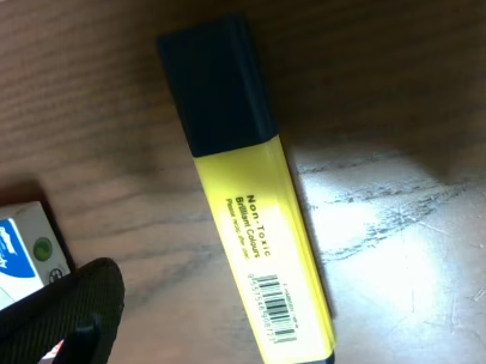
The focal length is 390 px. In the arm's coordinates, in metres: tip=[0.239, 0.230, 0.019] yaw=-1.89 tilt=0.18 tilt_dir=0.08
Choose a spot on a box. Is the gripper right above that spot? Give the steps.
Box: pixel (4, 254)
Where the gripper would land: (307, 246)
Error right in the image ~ -0.093 m
Error up in the image ~ -0.005 m
Image right, in the arm's axes = (cos(yaw), sin(yaw)) = (cos(-1.89), sin(-1.89)) = (-0.314, -0.949)
Image up, in the arm's axes = (-sin(yaw), cos(yaw)) = (0.949, -0.314)
Move = error right * image right + error up * image up = -0.093 * (-0.314, -0.949) + (-0.005) * (0.949, -0.314) = (0.024, 0.090) m
New position = tip + move = (0.239, 0.230) + (0.024, 0.090) = (0.263, 0.320) m
Length of the move = sqrt(0.024**2 + 0.090**2) = 0.093 m
Lined up (within 0.02 m)? 0.093 >= 0.02, so no
